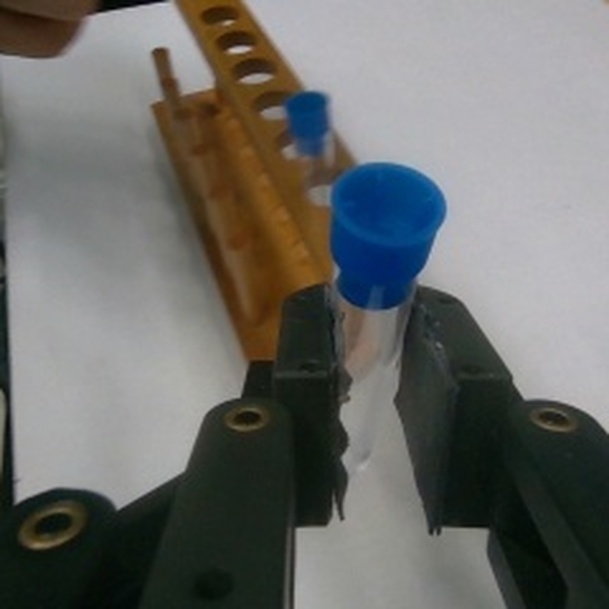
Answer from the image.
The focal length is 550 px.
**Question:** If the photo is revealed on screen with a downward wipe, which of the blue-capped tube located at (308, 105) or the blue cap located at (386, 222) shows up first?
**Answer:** the blue-capped tube

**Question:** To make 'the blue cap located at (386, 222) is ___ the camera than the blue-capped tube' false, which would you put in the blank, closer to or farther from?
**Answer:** farther from

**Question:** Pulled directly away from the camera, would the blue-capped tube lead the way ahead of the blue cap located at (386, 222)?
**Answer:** yes

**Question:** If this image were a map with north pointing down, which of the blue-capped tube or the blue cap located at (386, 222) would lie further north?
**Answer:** the blue cap

